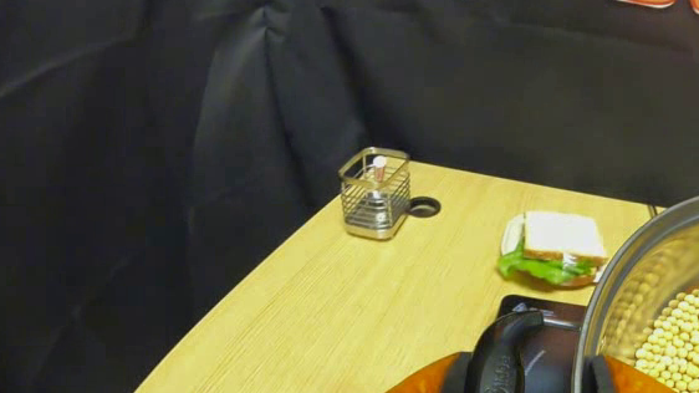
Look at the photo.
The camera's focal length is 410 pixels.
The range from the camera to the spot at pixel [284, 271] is 19 in.
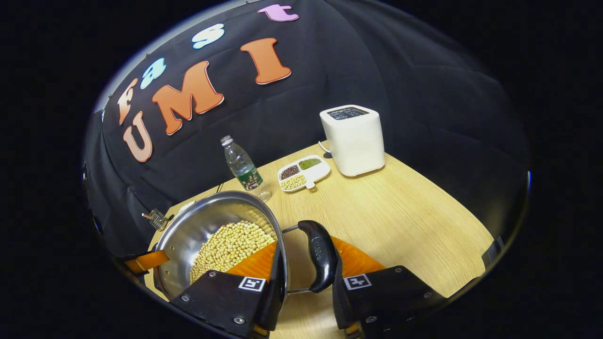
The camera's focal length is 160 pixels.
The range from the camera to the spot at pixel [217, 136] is 23 in.
